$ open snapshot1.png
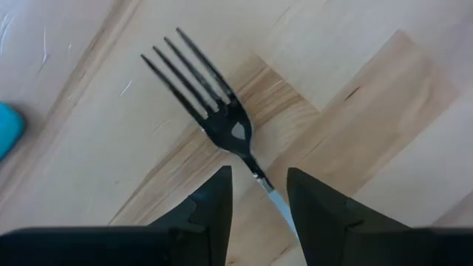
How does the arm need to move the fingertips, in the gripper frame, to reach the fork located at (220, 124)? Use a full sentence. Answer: The gripper-frame move from the fingertips to the fork located at (220, 124) is 0.7 in to the left, 0.8 in up and 0.5 in forward.
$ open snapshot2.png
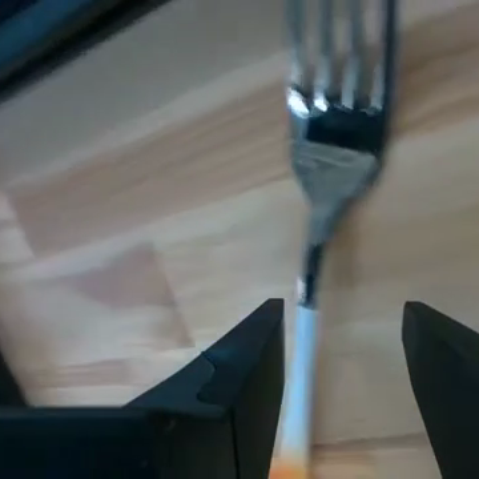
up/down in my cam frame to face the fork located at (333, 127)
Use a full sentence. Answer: In the gripper's camera frame, the direction toward the fork located at (333, 127) is up.
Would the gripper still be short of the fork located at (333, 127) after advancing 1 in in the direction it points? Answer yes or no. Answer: No
